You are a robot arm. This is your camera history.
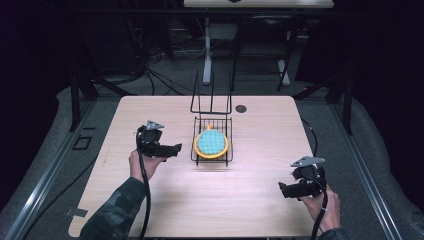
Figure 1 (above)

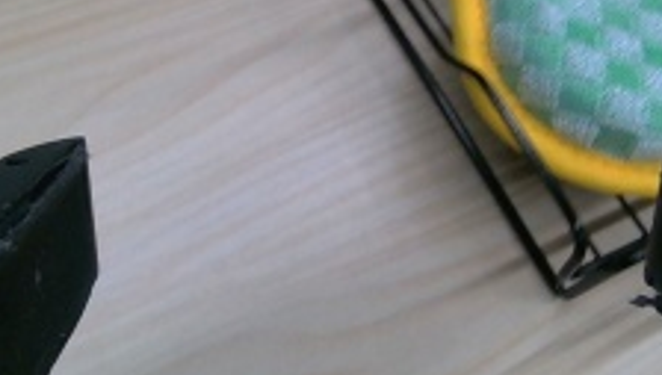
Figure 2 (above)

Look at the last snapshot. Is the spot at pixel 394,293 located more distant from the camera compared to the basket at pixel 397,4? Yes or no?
no

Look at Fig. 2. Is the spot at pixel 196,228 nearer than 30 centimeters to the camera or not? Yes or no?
yes

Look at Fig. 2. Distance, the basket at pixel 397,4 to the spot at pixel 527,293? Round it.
Measured point to point, the basket at pixel 397,4 and the spot at pixel 527,293 are 13 centimeters apart.

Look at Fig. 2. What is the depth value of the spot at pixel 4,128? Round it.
The scene depth at the spot at pixel 4,128 is 22 centimeters.

